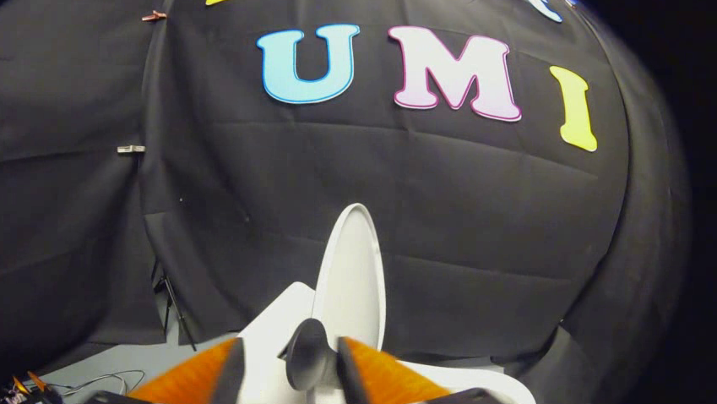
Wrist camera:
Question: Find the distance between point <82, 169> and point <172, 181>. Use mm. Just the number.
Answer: 402

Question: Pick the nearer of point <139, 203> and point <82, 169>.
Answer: point <82, 169>

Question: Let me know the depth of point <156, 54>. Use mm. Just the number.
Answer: 763

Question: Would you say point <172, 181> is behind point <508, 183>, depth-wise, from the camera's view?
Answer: Yes

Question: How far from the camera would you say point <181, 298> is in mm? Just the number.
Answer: 1035

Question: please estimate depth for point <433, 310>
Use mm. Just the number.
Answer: 851

